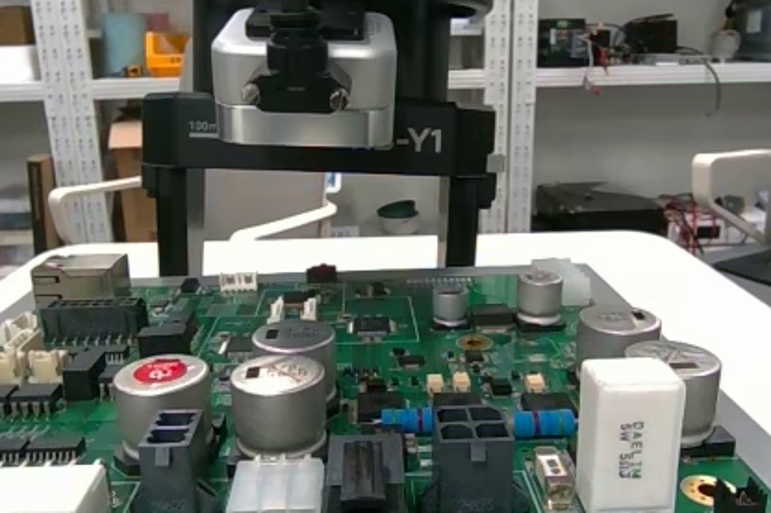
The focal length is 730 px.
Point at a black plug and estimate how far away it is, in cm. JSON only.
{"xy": [362, 497], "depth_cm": 10.8}
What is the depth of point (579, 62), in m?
2.322
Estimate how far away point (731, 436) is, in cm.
13.7
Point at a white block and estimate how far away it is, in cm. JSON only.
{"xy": [629, 439], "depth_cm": 11.8}
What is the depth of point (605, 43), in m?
2.427
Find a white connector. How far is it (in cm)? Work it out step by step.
Pixel: (275, 512)
Edges: (227, 508), (319, 508)
Apparent size = 319 - 227 = 92 px
Real size ~ 1.4 cm
Distance = focal length * real size / apparent size = 730 * 1.4 / 92 = 11.1 cm
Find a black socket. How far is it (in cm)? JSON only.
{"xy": [469, 447], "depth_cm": 11.9}
